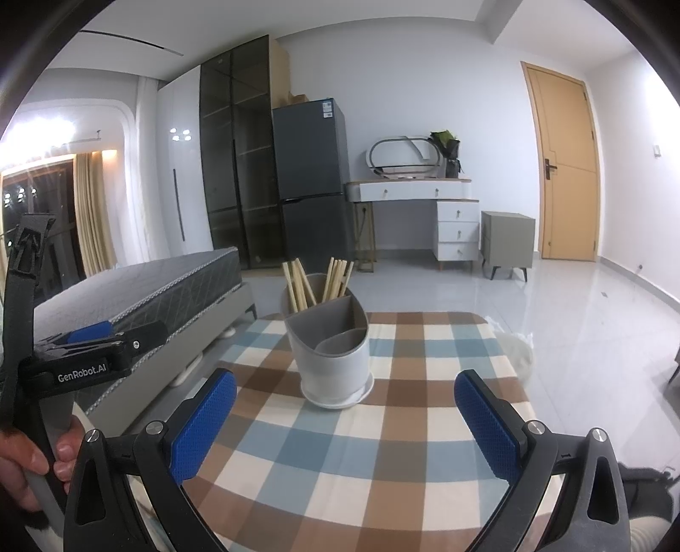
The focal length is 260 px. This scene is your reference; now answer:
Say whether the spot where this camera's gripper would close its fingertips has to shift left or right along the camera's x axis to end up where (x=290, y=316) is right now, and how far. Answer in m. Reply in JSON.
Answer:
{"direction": "left", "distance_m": 0.076}

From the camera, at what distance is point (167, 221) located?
2253 millimetres

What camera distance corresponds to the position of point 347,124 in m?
2.05

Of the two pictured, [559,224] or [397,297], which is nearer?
[397,297]

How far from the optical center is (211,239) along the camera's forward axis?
7.388 ft

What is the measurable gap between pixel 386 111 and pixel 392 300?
1.74 metres

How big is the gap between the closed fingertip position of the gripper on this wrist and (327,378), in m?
0.22

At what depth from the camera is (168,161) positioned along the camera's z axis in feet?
6.58

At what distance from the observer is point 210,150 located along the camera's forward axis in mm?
1906

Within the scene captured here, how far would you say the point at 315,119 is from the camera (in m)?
1.62

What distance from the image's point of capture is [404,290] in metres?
1.72

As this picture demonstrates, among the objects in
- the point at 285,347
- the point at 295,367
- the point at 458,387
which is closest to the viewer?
the point at 458,387

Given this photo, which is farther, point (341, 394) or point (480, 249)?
point (480, 249)

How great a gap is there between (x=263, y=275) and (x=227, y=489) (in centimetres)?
214.3

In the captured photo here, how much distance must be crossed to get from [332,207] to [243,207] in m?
0.83

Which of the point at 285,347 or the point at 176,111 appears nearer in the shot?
the point at 285,347

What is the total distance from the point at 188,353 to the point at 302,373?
76.6cm

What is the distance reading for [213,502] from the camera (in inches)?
8.34

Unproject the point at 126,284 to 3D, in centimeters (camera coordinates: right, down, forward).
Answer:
(-106.8, -5.4, 93.6)

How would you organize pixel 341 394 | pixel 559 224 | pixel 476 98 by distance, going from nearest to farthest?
pixel 341 394
pixel 476 98
pixel 559 224

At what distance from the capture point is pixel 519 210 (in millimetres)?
2039

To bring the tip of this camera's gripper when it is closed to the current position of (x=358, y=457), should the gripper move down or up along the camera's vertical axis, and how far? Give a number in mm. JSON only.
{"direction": "down", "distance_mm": 167}

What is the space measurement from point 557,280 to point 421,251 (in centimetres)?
130.7

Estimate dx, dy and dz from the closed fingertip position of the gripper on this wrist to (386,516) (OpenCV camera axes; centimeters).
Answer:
(4.2, 19.9, 7.4)

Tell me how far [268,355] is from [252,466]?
0.882ft

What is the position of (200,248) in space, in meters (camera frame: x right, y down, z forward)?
(-1.467, -0.471, 2.313)

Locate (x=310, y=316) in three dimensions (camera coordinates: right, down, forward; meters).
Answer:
(-0.051, 0.029, 0.364)
